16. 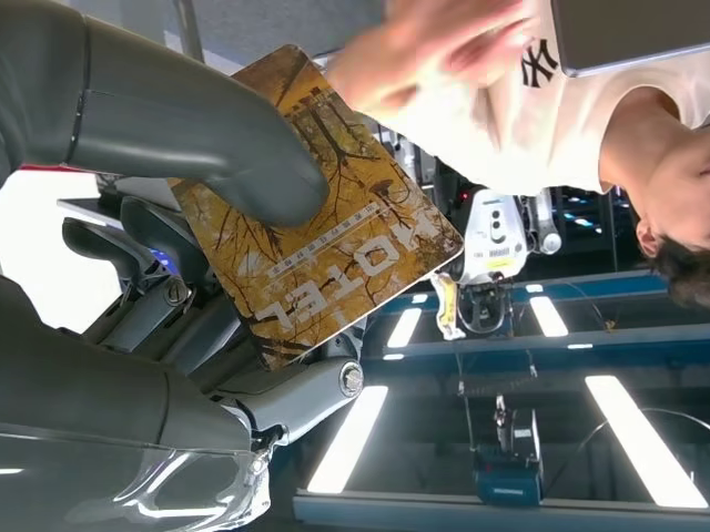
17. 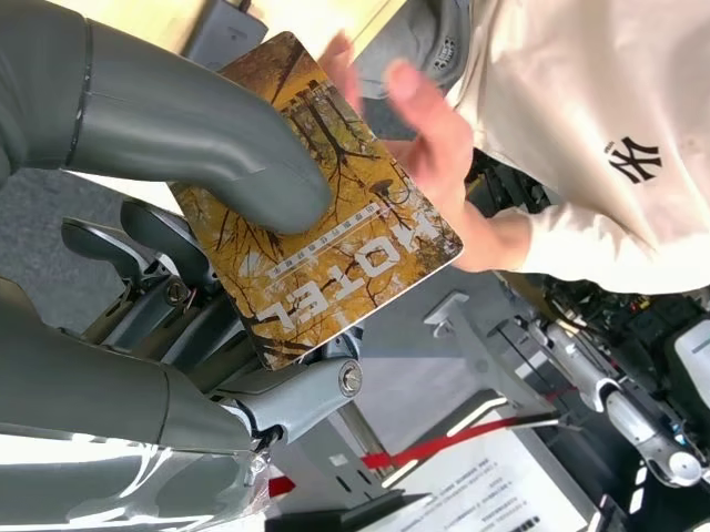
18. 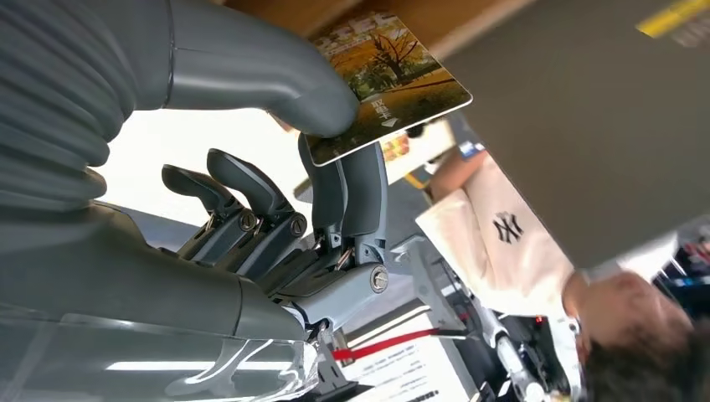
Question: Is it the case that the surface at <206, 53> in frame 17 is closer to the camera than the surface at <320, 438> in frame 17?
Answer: yep

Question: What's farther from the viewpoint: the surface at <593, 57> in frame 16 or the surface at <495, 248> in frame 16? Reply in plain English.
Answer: Between the surface at <495, 248> in frame 16 and the surface at <593, 57> in frame 16, the one that lies farther from the camera is the surface at <495, 248> in frame 16.

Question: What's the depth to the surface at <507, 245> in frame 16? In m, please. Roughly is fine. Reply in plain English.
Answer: Looking through the camera, the surface at <507, 245> in frame 16 is about 2.0 m away.

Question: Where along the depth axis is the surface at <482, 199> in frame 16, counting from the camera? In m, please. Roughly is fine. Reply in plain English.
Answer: The z-distance from the camera to the surface at <482, 199> in frame 16 is 2.0 m.

